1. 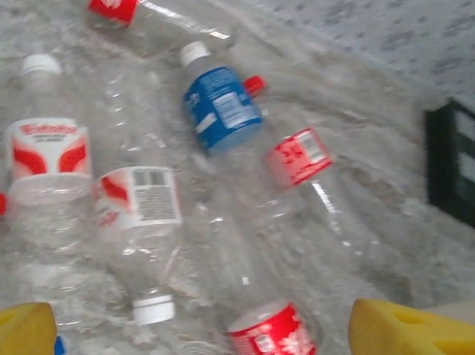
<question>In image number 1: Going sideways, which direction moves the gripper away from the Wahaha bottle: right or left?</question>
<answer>right</answer>
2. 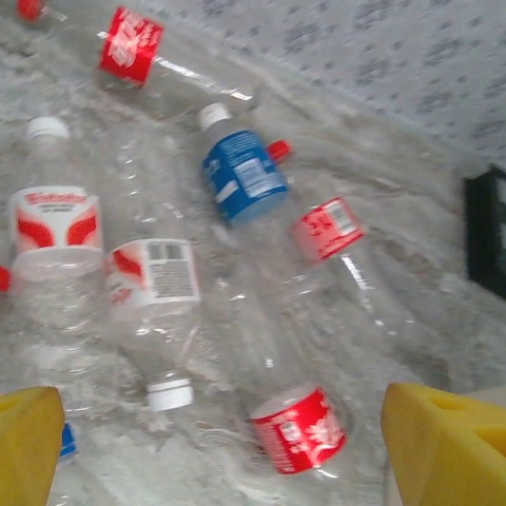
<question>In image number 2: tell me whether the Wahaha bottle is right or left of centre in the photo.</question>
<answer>left</answer>
